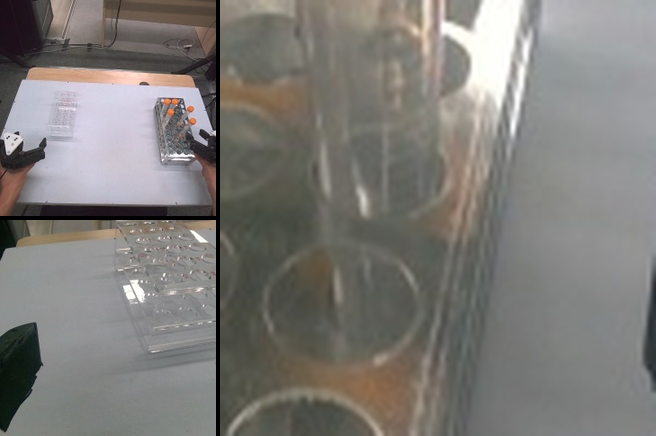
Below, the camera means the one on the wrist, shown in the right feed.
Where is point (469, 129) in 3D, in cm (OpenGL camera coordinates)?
(0.4, 1.3, -13.9)

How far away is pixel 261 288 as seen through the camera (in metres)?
0.118

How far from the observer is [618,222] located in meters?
0.230

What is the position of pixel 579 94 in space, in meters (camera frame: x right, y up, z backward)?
(0.036, 0.032, -0.259)

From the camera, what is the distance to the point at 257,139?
13.7cm

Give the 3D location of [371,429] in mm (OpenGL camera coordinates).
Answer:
(-8, -24, -106)

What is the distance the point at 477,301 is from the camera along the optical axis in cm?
12.7

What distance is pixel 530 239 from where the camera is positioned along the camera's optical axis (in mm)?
226

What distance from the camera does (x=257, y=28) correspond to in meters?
0.155

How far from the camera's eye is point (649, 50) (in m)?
0.273

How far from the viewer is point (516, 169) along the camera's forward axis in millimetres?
241

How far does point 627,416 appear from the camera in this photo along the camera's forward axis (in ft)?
0.641
